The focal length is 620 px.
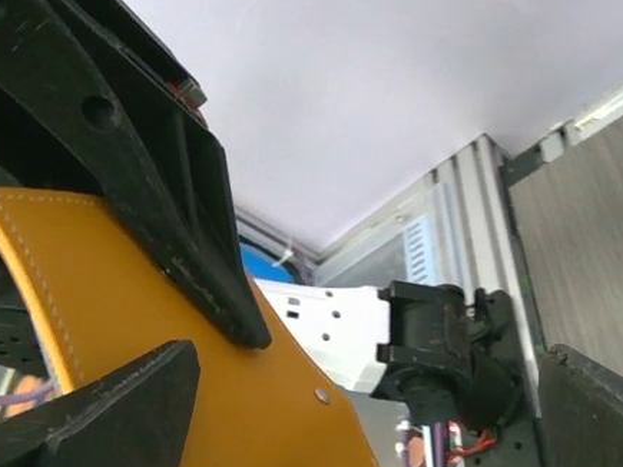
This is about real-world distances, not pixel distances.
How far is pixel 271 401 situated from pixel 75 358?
66 millimetres

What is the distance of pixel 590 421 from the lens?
0.106 meters

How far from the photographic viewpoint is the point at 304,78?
65.3 cm

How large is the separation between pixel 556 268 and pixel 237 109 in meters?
0.372

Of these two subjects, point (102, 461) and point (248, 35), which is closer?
point (102, 461)

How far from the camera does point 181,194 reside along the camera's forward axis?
0.620ft

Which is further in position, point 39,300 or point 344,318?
point 344,318

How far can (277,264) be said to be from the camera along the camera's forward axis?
0.812 m

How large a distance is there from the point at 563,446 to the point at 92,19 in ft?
0.523

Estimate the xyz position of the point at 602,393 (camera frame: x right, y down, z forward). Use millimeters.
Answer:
(51, 28, 102)

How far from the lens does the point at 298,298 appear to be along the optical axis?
423 mm

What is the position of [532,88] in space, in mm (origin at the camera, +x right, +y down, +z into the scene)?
(233, -153, 644)

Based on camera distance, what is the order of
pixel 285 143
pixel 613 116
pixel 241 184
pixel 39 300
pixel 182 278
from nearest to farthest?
pixel 39 300 → pixel 182 278 → pixel 613 116 → pixel 285 143 → pixel 241 184

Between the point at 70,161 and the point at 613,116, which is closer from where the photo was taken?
the point at 70,161

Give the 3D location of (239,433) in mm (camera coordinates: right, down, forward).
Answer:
(-19, 53, 163)

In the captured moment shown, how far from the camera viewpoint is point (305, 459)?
17.8 cm

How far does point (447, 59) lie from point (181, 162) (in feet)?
1.610

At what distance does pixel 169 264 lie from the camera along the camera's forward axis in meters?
0.177

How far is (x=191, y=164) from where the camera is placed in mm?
214

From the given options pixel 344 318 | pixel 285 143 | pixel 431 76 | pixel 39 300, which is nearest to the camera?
pixel 39 300

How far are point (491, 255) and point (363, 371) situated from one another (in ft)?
0.776

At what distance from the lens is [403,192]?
0.763 metres

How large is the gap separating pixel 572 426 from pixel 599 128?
54.1 cm
